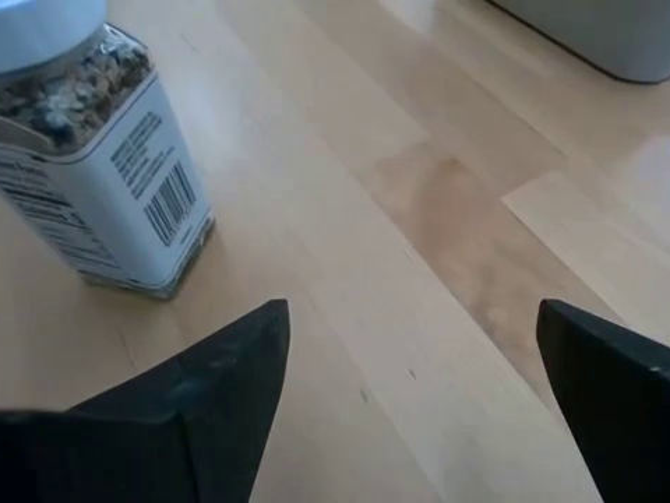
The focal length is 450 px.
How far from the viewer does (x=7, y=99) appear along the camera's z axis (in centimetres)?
10.9

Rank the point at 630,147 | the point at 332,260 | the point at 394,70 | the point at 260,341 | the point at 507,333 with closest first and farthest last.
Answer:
the point at 260,341 < the point at 507,333 < the point at 332,260 < the point at 630,147 < the point at 394,70

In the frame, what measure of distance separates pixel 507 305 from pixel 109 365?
0.15m

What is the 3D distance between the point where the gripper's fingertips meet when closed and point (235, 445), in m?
0.05

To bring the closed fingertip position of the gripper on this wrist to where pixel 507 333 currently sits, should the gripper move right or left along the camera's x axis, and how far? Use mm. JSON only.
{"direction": "right", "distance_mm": 45}

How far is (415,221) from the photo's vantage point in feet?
0.65

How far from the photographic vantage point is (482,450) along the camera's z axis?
0.14 m

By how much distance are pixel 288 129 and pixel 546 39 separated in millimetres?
175

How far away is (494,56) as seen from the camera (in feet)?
0.88

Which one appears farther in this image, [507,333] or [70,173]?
[507,333]

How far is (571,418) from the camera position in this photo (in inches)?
3.54

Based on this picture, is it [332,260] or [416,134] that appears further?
[416,134]

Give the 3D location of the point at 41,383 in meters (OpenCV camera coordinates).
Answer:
(-0.101, 0.046, 0.165)

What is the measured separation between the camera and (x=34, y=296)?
0.19m

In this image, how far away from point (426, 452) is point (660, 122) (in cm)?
21.4

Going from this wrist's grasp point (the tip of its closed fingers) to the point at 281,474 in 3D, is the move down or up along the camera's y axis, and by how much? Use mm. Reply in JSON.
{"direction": "down", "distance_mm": 51}

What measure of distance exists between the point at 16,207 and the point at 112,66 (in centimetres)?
5.4

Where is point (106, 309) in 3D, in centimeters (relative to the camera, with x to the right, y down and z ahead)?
(-8.7, 2.2, 18.1)

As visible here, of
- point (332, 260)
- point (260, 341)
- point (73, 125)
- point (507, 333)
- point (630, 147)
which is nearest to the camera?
point (260, 341)

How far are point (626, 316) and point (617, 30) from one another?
0.519ft

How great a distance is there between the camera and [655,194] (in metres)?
0.20

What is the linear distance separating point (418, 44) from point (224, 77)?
0.12m

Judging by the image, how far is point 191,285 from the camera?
185mm

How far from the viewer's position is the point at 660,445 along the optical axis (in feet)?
0.21

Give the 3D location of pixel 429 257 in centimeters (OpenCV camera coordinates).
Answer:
(3.9, 0.3, 18.7)

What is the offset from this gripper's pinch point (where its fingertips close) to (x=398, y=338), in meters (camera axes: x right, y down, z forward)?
(0.004, 0.013, 0.059)
